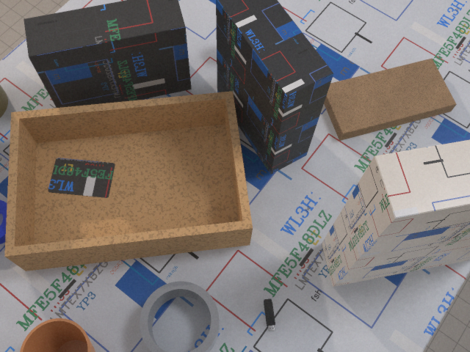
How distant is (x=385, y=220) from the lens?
47.5cm

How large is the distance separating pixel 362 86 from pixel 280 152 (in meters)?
0.19

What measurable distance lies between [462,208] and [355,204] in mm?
115

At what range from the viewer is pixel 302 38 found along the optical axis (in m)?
0.61

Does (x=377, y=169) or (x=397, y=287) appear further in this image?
(x=397, y=287)

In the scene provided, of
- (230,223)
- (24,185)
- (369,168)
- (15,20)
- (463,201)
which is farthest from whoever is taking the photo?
(15,20)

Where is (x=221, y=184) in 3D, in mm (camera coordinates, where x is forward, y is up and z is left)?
(761, -12, 19)

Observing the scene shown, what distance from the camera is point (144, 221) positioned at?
2.417ft

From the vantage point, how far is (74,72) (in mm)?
717

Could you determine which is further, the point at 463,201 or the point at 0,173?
the point at 0,173

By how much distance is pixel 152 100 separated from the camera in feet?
2.40

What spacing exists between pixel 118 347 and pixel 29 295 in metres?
0.14

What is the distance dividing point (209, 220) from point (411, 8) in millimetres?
505

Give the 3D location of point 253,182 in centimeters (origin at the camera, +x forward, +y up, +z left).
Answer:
(76.7, -0.9, -2.7)

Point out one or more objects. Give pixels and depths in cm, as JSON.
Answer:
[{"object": "plug", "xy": [269, 314], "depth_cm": 68.7}]

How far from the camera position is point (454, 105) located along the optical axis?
0.81 metres

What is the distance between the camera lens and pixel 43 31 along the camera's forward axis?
0.68 m

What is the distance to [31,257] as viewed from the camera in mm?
655
